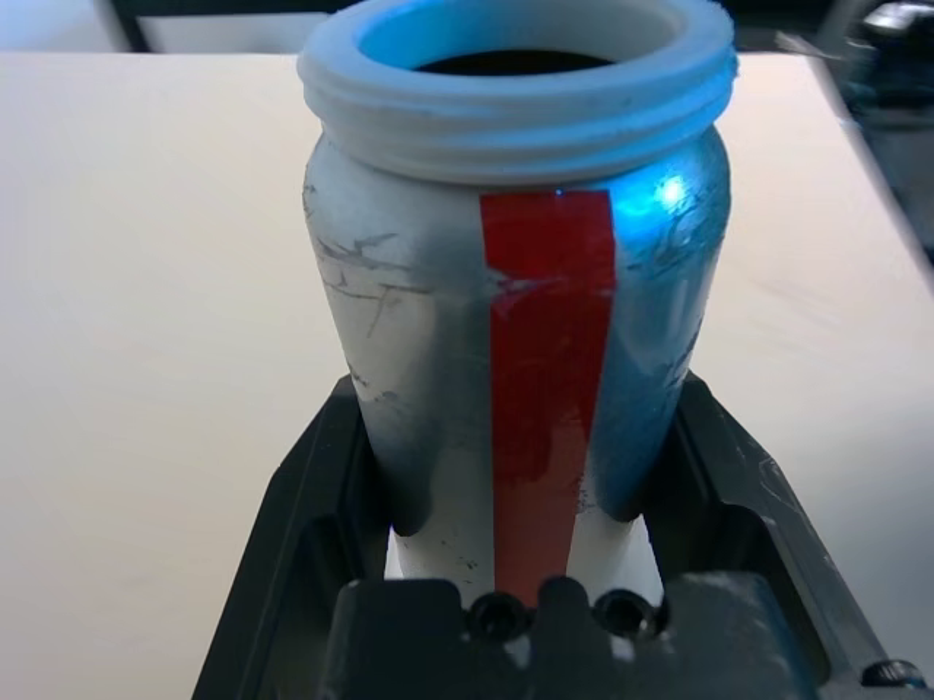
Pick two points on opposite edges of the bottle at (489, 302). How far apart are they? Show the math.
True size: about 4.6 cm
Endpoints: (329, 302), (704, 302)
Size in the image = 704 - 329 = 375 px
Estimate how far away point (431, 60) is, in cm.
7.5
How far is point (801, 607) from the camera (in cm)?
6.4
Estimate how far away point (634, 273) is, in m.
0.059
